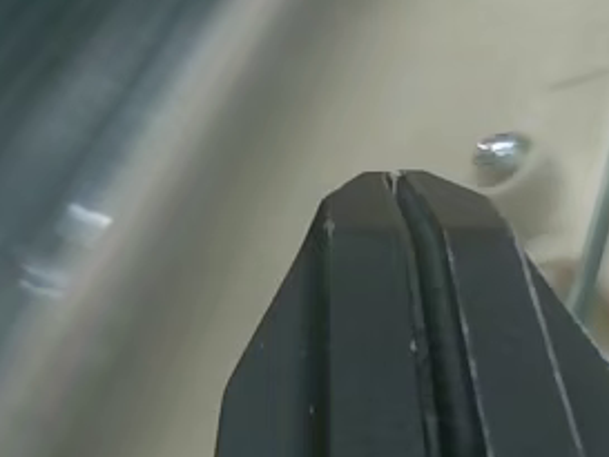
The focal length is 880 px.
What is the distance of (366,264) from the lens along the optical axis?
0.232 feet

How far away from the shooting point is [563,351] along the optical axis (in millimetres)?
67

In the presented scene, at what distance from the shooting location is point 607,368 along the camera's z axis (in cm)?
6.7

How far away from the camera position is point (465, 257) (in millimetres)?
71

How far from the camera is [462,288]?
69 mm

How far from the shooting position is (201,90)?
0.200 metres

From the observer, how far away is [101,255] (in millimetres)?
194

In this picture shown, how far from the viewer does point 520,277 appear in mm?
71
